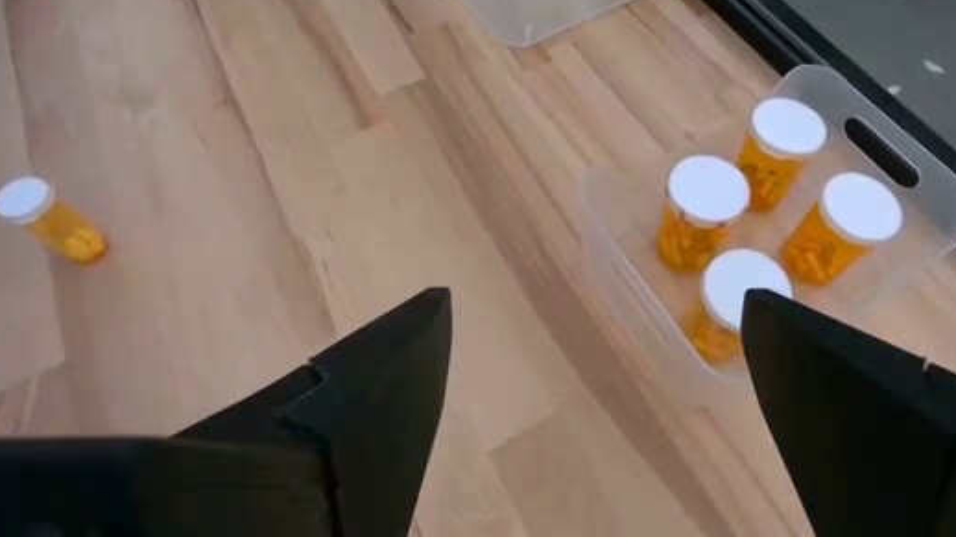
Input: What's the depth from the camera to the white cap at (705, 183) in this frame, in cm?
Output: The camera is 33.5 cm from the white cap at (705, 183).
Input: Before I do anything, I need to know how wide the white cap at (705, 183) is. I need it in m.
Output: I'd put it at 0.044 m.
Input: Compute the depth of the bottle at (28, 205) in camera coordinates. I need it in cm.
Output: I'd estimate 32.3 cm.
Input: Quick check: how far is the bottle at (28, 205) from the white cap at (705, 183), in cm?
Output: 37.2 cm
